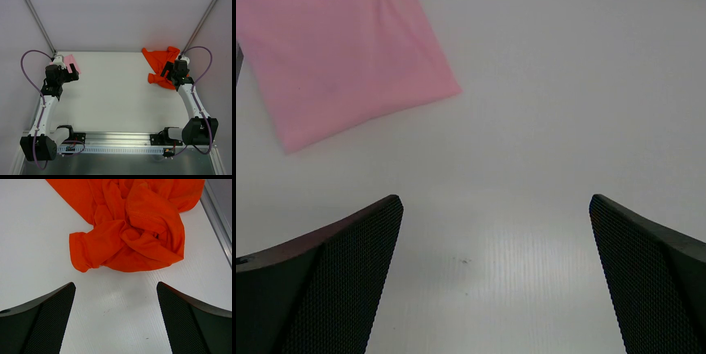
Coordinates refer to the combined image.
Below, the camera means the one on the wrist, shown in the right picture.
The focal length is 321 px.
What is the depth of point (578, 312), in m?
0.36
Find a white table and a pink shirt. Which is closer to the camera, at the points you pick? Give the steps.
White table: pixel (602, 85), depth: about 43.6 cm
Pink shirt: pixel (342, 52), depth: about 35.3 cm
Compare the depths: 35.3 < 43.6
Closer to the camera: pink shirt
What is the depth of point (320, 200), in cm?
33.4
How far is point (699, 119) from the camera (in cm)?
45.5
